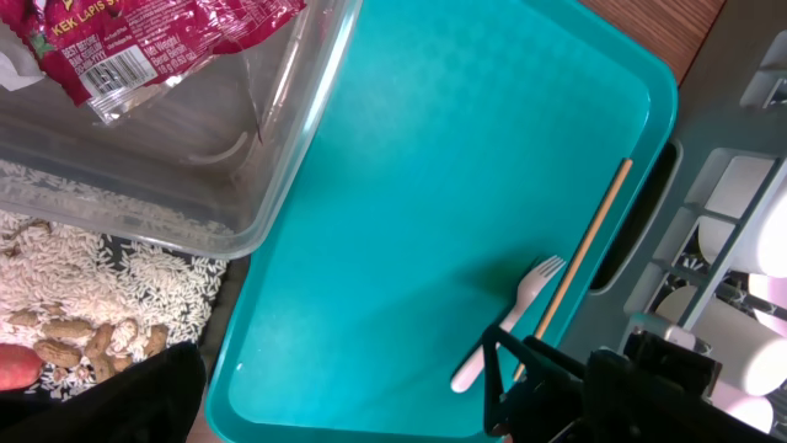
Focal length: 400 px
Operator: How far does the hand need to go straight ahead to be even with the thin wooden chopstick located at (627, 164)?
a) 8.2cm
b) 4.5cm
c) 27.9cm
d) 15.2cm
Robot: c)
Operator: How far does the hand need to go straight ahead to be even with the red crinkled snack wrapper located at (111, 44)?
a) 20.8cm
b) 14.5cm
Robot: b)
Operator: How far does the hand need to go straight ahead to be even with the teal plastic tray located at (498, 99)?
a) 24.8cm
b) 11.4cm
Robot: a)
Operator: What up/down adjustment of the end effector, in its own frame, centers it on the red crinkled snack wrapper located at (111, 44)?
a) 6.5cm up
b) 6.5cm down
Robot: a)
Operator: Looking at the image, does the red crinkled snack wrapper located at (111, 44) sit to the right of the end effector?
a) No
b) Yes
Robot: a)
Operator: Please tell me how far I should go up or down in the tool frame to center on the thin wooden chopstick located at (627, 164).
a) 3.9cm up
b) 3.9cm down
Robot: b)
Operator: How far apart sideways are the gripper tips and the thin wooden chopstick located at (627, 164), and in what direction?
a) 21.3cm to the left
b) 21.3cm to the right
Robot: b)
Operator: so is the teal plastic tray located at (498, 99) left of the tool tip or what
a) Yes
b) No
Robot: b)
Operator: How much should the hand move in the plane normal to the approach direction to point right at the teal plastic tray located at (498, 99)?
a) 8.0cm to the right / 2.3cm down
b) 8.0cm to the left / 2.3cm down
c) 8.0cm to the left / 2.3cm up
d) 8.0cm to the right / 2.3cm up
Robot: d)
